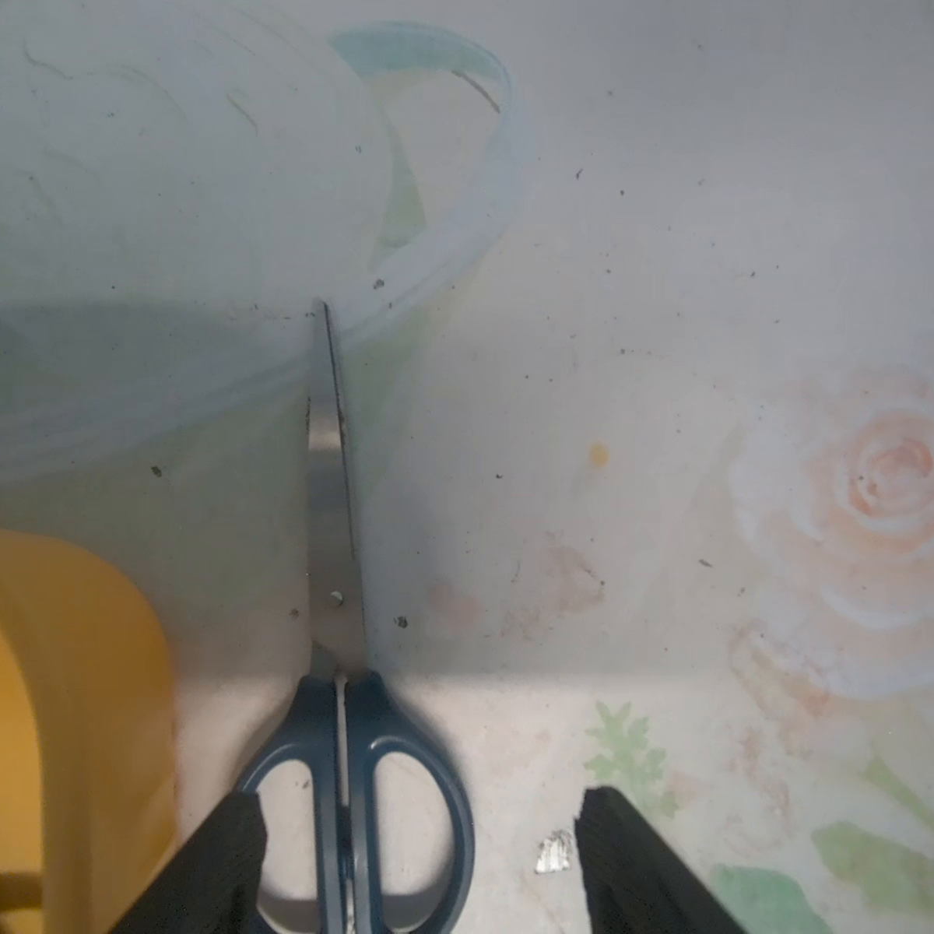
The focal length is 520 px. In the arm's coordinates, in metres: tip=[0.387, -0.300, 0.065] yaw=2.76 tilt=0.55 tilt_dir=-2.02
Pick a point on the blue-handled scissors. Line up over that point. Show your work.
Blue-handled scissors: pixel (376, 731)
Going straight down, the gripper lands at: (413, 704)
Error right in the picture ≈ -0.011 m
Error up in the picture ≈ -0.005 m
Picture right, in the arm's axes = (cos(yaw), sin(yaw)) = (cos(2.76), sin(2.76)) = (-0.928, 0.372)
Picture up, in the arm's axes = (-sin(yaw), cos(yaw)) = (-0.372, -0.928)
Move = error right * picture right + error up * picture up = -0.011 * (-0.928, 0.372) + (-0.005) * (-0.372, -0.928) = (0.012, 0.001) m
New position = tip + move = (0.387, -0.300) + (0.012, 0.001) = (0.399, -0.299) m
Distance to move = sqrt(0.012^2 + 0.001^2) = 0.012 m
Lined up already (within 0.02 m)? 0.012 < 0.02, so yes
